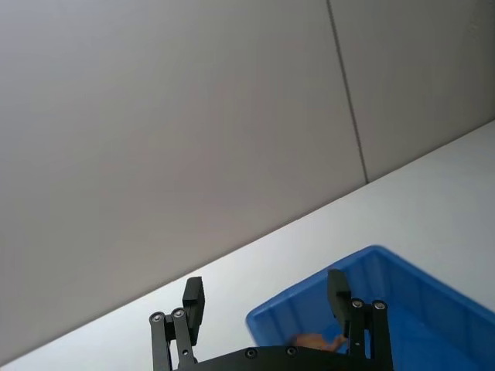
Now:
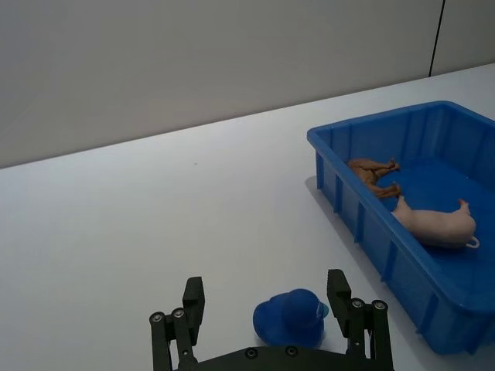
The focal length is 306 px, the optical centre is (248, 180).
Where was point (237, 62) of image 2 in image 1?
[179, 221]
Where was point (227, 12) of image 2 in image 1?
[160, 182]
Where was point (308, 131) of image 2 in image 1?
[247, 317]
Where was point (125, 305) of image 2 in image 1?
out of view
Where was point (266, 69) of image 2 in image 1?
[210, 219]
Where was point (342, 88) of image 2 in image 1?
[289, 215]
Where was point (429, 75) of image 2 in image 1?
[367, 181]
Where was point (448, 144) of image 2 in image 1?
[393, 288]
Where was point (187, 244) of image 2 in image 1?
out of view
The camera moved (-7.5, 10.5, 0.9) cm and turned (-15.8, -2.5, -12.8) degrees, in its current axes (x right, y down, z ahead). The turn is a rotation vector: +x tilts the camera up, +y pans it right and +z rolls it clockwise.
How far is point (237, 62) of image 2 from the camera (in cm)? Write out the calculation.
In image 1: (179, 221)
Lens distortion: small
Corrected for the turn = (179, 221) rotated by (15.8, 2.5, 12.8) degrees = (194, 122)
Shift in y = 122 - 62 = 60 px
Pixels from centre = 122 - 180 = -58 px
Depth = (focal length * move down - pixels from centre * move ahead) / shift = (306 * 10.5 - (-58) * 0.9) / 60 = (3213 - (-52.2)) / 60 = 3265.2 / 60 = 54.4 cm
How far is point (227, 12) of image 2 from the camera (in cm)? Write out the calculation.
In image 1: (160, 182)
Lens distortion: small
Corrected for the turn = (160, 182) rotated by (15.8, 2.5, 12.8) degrees = (182, 78)
Shift in y = 78 - 12 = 66 px
Pixels from centre = 78 - 180 = -102 px
Depth = (focal length * move down - pixels from centre * move ahead) / shift = (306 * 10.5 - (-102) * 0.9) / 66 = (3213 - (-91.8)) / 66 = 3304.8 / 66 = 50.1 cm
